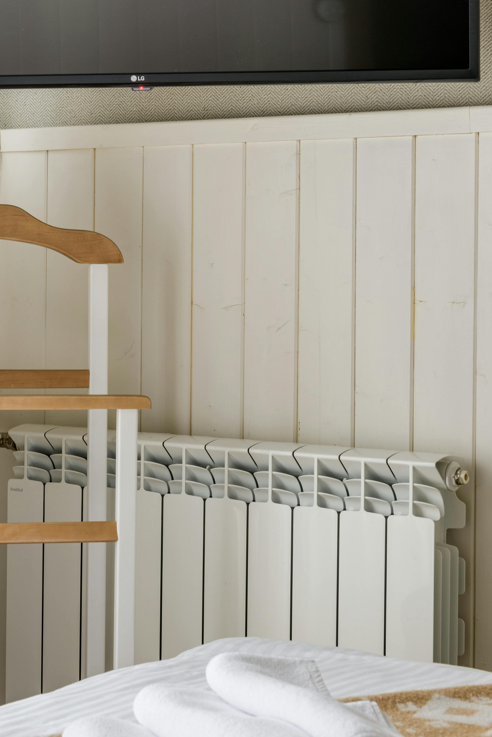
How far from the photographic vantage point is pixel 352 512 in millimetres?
2167

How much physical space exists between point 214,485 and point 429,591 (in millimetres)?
434

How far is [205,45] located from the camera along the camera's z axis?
1963 mm

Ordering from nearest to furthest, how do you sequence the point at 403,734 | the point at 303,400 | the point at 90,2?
the point at 403,734
the point at 90,2
the point at 303,400

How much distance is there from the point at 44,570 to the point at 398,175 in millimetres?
1061

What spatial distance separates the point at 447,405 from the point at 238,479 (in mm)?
403

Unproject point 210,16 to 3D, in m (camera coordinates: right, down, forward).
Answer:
(-0.06, -0.58, 1.96)

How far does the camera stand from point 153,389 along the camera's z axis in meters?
2.47

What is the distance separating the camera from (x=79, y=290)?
8.25 ft

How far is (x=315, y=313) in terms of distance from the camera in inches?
90.7

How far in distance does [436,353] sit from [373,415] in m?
0.17

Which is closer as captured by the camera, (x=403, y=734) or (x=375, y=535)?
(x=403, y=734)

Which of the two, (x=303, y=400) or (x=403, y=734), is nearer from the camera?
(x=403, y=734)

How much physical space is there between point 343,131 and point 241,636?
0.94m

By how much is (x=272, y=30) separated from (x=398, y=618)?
1.02 m

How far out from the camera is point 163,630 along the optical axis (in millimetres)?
2364

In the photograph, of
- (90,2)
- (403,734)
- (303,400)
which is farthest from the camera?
(303,400)

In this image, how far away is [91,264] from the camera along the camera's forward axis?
218cm

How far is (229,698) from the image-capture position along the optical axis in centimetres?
112

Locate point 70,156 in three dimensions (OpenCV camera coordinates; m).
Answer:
(-0.37, -0.45, 2.50)

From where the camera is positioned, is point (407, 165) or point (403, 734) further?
point (407, 165)

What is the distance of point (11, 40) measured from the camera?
1999 mm

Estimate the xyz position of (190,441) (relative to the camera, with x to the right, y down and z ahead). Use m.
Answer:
(-0.11, 0.14, 2.32)
